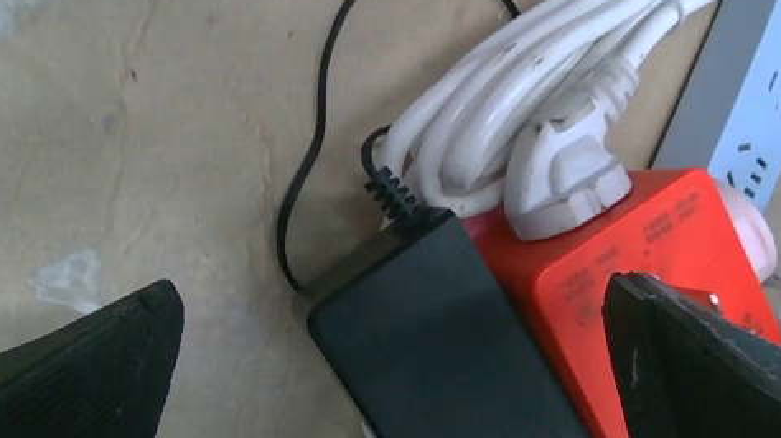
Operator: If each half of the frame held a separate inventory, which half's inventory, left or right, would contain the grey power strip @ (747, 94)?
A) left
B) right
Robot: B
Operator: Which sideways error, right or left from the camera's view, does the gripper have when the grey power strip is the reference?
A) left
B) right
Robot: A
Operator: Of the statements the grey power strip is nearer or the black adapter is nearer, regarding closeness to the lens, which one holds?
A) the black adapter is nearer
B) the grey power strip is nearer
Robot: A
